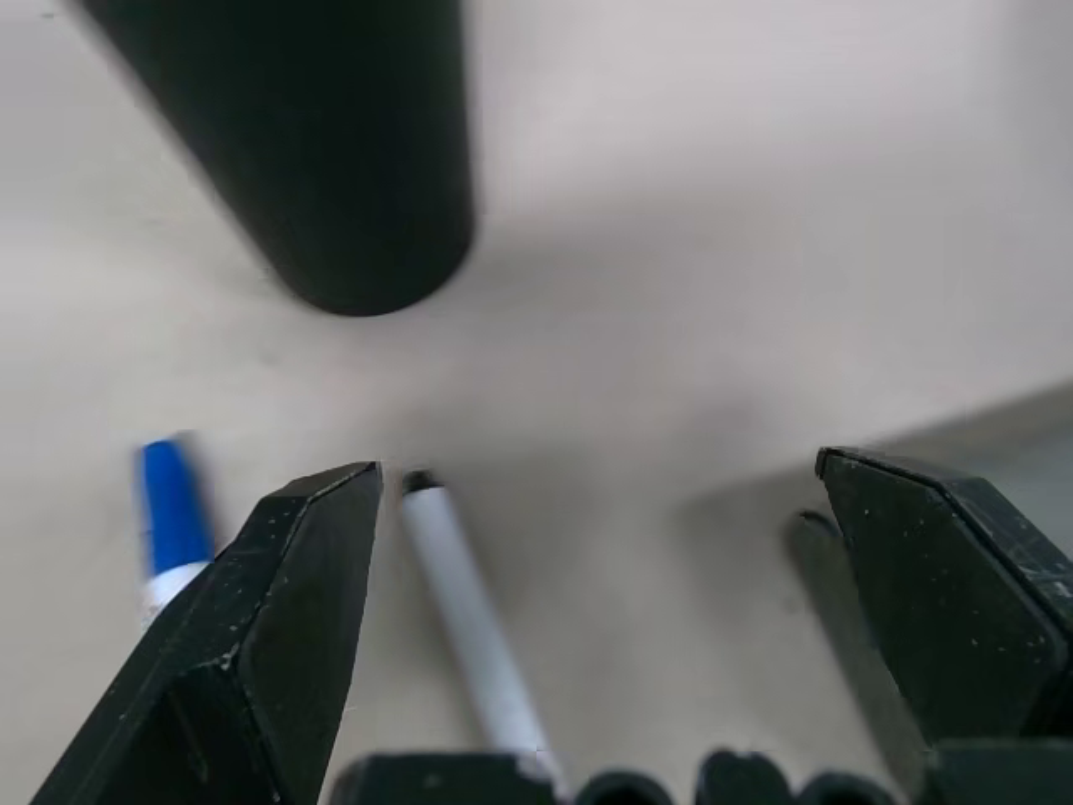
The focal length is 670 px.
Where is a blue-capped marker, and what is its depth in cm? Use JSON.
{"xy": [176, 524], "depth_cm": 14.8}
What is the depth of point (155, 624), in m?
0.063
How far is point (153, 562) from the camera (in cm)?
14.3
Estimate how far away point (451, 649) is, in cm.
14.4
